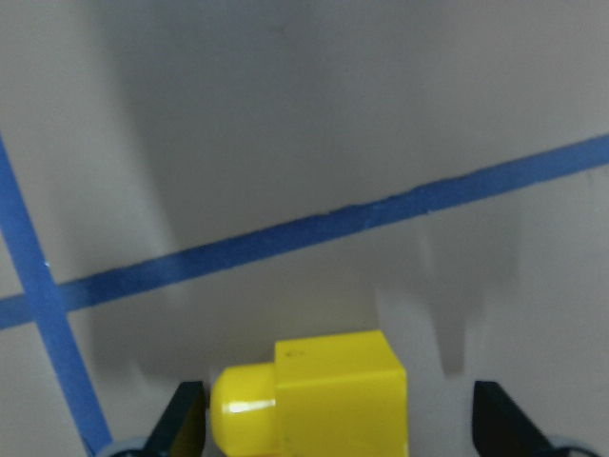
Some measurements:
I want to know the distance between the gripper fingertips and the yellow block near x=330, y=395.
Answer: about 3.6 cm
